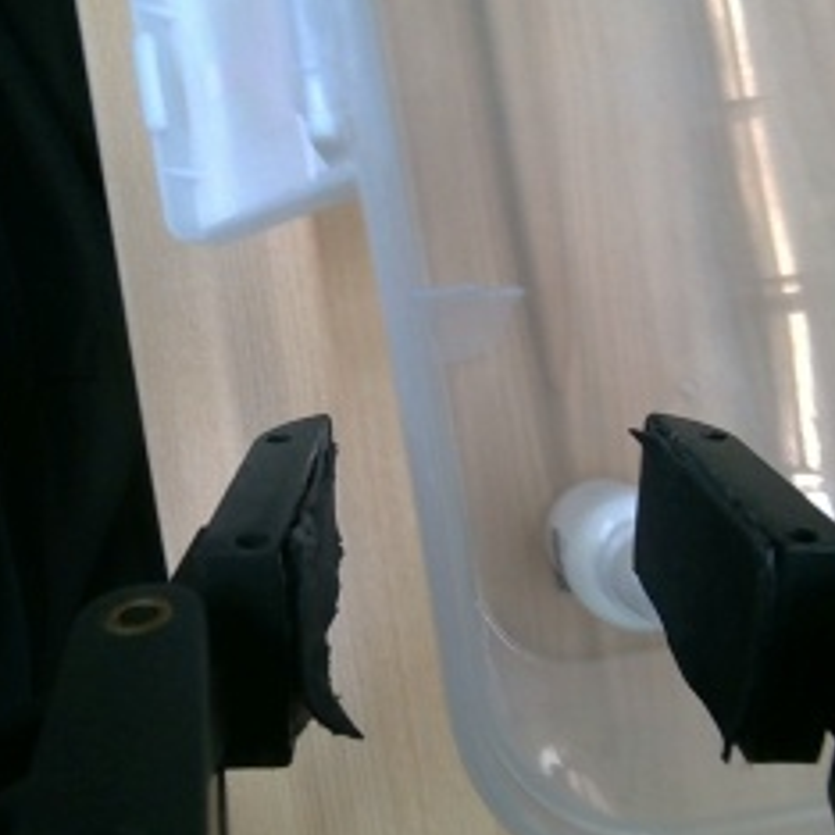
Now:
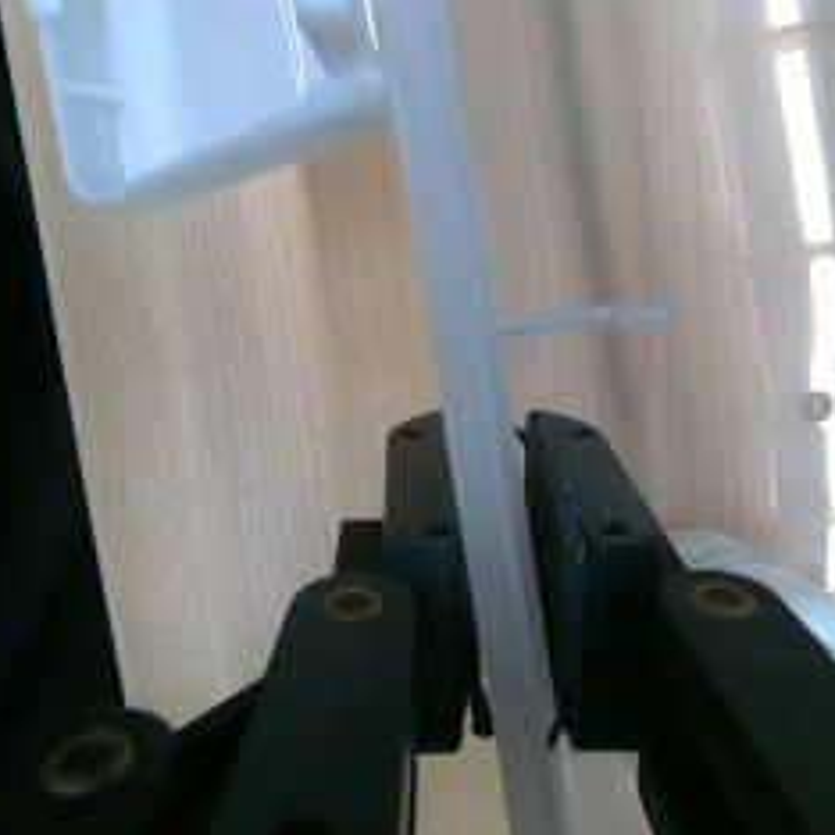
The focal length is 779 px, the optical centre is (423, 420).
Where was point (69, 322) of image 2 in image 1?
[140, 334]
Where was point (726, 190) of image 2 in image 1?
[620, 232]
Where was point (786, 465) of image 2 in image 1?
hidden
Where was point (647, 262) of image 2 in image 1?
[564, 285]
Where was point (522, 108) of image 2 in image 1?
[471, 176]
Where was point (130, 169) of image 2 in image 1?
[203, 220]
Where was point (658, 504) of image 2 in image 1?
[577, 463]
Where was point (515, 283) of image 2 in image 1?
[467, 301]
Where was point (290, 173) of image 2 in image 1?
[303, 224]
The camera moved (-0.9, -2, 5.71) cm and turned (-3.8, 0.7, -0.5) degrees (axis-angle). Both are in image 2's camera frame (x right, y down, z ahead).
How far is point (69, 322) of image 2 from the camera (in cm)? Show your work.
Same point in image 1: (140, 334)
Lens distortion: small
Corrected for the turn = (140, 334) rotated by (3.8, -0.7, 0.5) degrees = (127, 278)
Shift in x = 127 - 69 = 58 px
Pixels from centre = 127 - 423 = -296 px
Depth = (focal length * move right - pixels from centre * move ahead) / shift = (779 * (-0.9) - (-296) * 5.71) / 58 = (-701.1 - (-1690.16)) / 58 = 989.06 / 58 = 17.1 cm
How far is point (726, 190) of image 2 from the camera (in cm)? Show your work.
Same point in image 1: (620, 232)
Lens distortion: small
Corrected for the turn = (620, 232) rotated by (3.8, -0.7, 0.5) degrees = (615, 179)
Shift in x = 615 - 726 = -111 px
Pixels from centre = 615 - 423 = 192 px
Depth = (focal length * move right - pixels from centre * move ahead) / shift = (779 * (-0.9) - 192 * 5.71) / (-111) = (-701.1 - 1096.32) / (-111) = -1797.42 / (-111) = 16.2 cm
